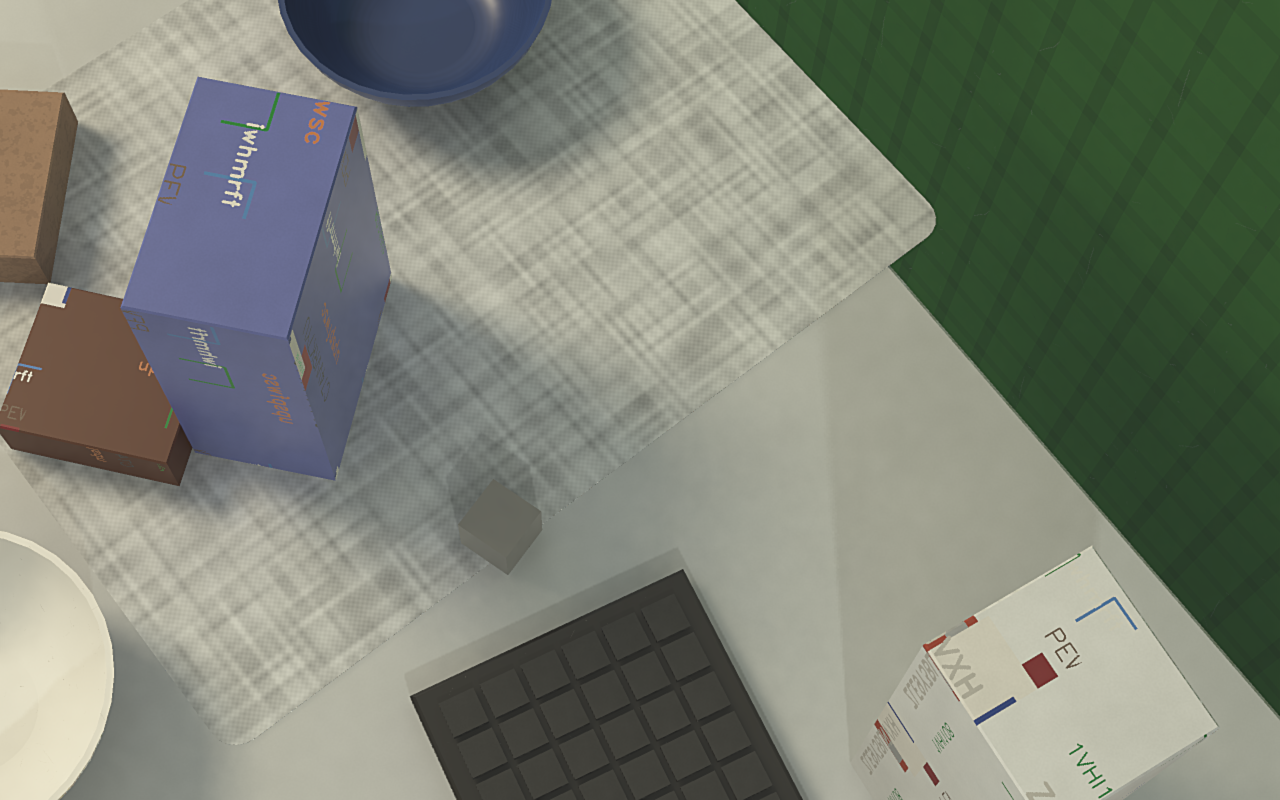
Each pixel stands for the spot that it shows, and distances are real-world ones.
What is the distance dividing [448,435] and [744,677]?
0.567 ft

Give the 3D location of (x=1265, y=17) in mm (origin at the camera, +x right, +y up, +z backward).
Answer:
(344, 211, -1078)

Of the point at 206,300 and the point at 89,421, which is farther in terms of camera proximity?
the point at 89,421

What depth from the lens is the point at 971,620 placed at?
0.661 meters

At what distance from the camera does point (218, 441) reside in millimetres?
860

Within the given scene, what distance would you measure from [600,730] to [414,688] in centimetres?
8.4

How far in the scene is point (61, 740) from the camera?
2.698ft

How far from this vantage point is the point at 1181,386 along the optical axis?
4.564ft

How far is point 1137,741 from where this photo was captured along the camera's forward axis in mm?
647

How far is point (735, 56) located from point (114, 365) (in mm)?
336

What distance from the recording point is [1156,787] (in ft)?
2.746

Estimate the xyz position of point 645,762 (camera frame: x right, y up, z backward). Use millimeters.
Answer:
(2, -151, -818)

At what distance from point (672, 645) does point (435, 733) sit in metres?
0.107

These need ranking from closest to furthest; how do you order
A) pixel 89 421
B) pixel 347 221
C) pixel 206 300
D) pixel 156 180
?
pixel 206 300
pixel 347 221
pixel 89 421
pixel 156 180

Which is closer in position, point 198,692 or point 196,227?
point 196,227

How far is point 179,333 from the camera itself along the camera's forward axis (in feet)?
2.460

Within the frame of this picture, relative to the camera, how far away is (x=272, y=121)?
0.769 metres

